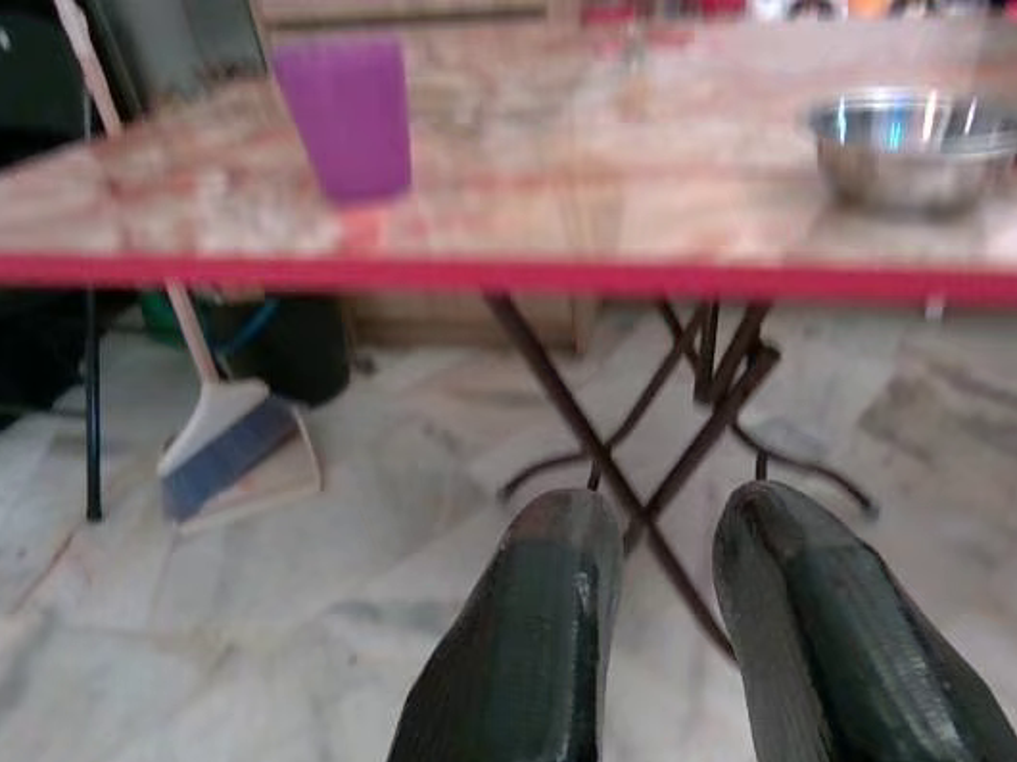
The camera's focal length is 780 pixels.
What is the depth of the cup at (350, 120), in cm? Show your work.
Physical span ~ 6.4 cm
Endpoints: (296, 124), (407, 116)
Span in pixels = sqrt((407 - 296)**2 + (124 - 116)**2) = 111 px
Depth = focal length * physical span / span in pixels = 780 * 6.4 / 111 = 45.0 cm
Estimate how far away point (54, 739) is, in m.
1.02
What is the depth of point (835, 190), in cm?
44.4
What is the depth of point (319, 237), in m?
0.45
